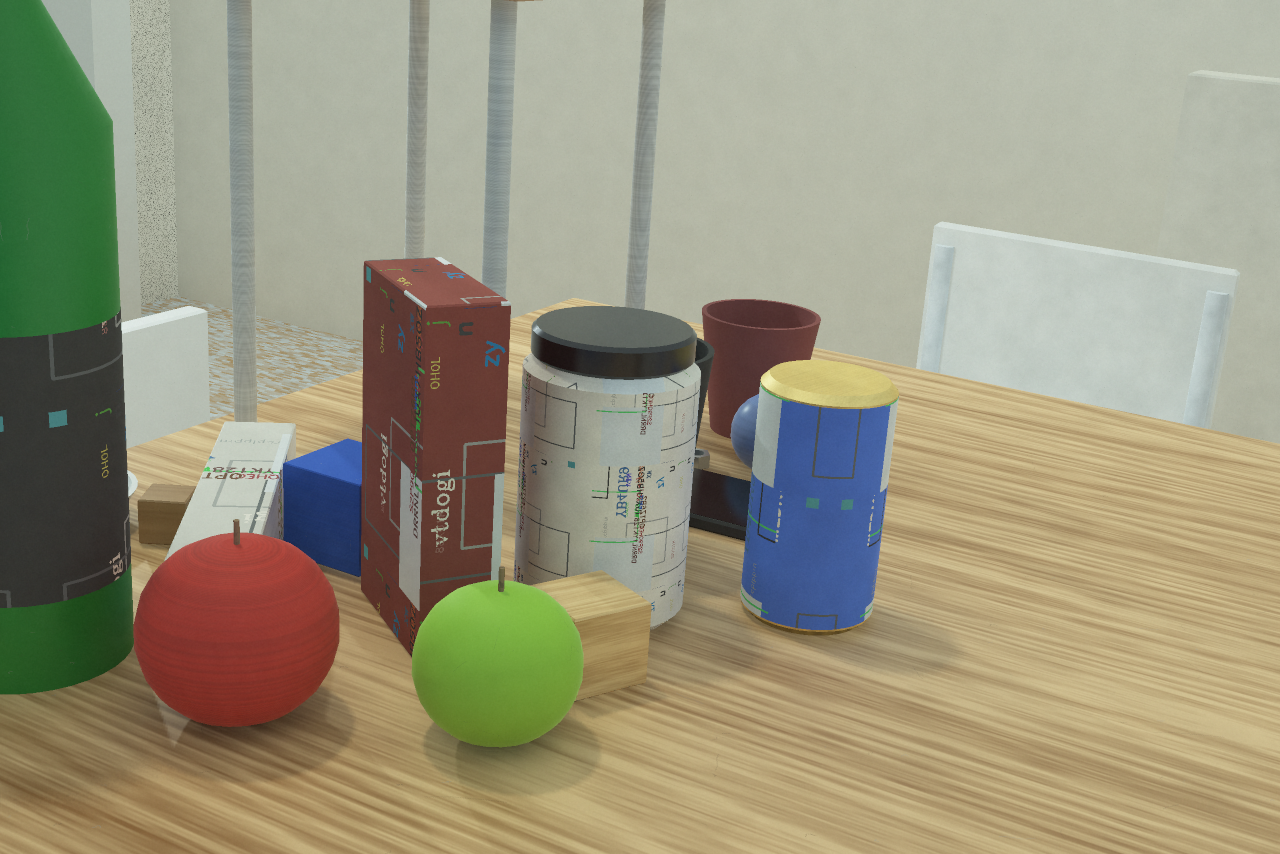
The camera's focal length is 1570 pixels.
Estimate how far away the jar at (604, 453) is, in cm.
74.9
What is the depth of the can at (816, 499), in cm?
75.9
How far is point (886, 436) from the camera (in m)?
0.74
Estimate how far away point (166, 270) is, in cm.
479.7
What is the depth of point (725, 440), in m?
1.03
